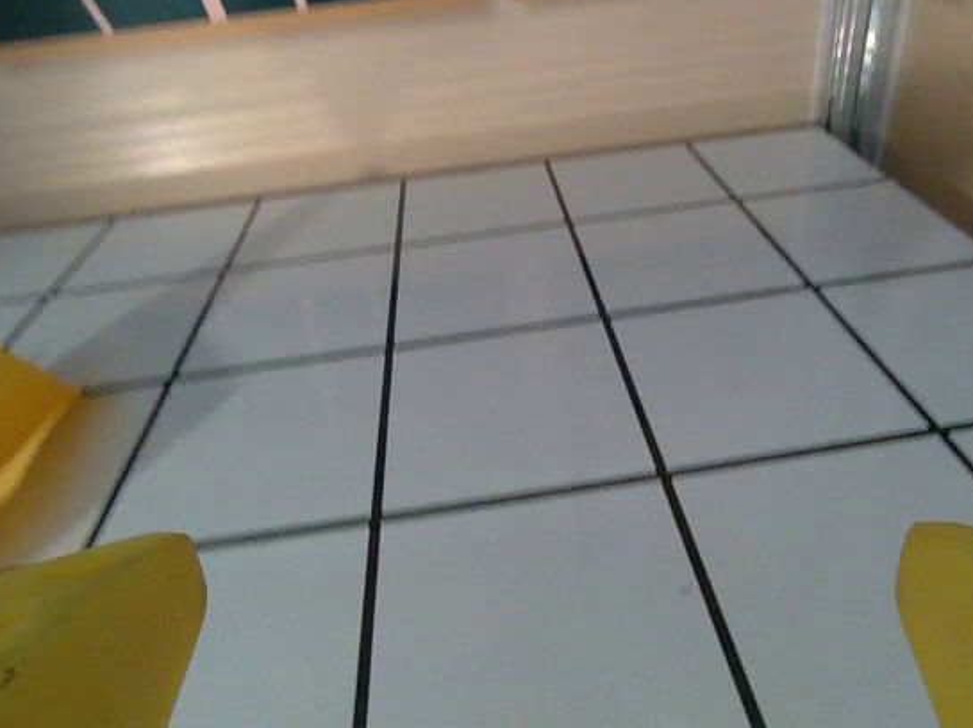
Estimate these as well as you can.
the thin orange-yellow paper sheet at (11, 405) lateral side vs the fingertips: Left
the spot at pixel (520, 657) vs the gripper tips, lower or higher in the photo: Lower
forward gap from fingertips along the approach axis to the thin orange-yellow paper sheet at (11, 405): 6.6 inches
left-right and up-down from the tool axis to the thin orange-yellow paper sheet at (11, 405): Left: 8.4 inches and down: 3.6 inches
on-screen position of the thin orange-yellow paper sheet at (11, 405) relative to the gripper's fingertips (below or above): Above
